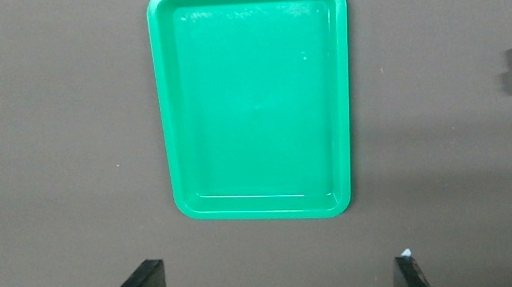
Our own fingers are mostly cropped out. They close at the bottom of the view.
jaw alignment to the green plastic tray near x=249, y=56: 0.069 meters to the left / 0.141 meters up.
the green plastic tray near x=249, y=56 approach depth from the gripper tips: 0.398 meters.
